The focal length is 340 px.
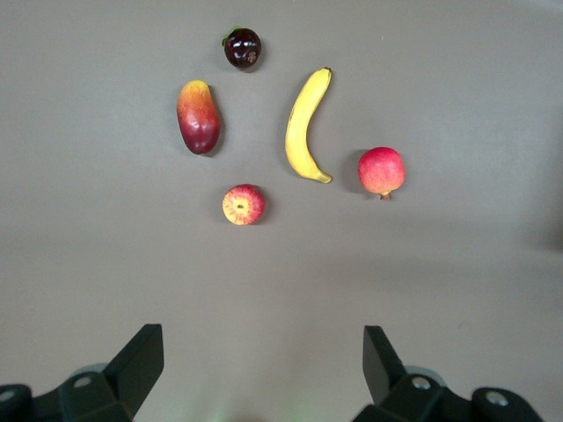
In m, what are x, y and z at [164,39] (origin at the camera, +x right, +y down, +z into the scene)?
(-0.208, -0.307, 0.590)

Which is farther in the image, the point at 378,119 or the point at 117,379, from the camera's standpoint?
the point at 378,119

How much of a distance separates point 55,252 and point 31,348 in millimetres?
216

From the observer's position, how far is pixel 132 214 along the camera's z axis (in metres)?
0.642

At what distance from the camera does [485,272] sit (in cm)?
62.6

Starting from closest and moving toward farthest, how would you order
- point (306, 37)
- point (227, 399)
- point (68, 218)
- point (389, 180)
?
1. point (389, 180)
2. point (306, 37)
3. point (68, 218)
4. point (227, 399)

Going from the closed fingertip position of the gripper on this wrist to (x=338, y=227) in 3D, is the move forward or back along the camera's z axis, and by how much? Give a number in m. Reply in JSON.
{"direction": "forward", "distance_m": 0.463}

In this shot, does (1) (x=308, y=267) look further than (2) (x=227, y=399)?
No

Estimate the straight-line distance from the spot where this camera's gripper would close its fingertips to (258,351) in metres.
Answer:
0.552

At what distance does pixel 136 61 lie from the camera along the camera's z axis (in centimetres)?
59.8

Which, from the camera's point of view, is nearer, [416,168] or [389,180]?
[389,180]

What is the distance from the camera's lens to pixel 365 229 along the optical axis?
62.5 centimetres

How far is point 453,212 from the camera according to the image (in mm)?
612

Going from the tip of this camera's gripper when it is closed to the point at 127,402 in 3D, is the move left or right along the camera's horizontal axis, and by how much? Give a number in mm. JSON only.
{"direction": "left", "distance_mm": 46}

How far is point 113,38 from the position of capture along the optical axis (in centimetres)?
59.3

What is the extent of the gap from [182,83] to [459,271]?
0.608m

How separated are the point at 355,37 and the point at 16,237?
0.734m

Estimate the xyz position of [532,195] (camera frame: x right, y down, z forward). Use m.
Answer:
(0.442, -0.034, 0.601)

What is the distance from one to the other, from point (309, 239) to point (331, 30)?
0.366 metres

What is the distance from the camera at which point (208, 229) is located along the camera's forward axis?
639 millimetres

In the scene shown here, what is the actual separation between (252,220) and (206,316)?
0.771 ft

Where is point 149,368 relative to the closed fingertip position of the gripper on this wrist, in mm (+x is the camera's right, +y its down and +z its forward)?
(-44, 0, -27)

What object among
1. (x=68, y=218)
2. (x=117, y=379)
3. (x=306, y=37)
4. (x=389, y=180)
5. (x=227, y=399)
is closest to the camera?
(x=117, y=379)

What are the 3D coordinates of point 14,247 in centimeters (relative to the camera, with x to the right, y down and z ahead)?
(-52.7, 6.4, 65.9)

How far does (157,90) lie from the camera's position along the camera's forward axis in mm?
605

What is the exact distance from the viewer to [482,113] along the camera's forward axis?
584 millimetres

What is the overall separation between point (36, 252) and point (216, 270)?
1.171 feet
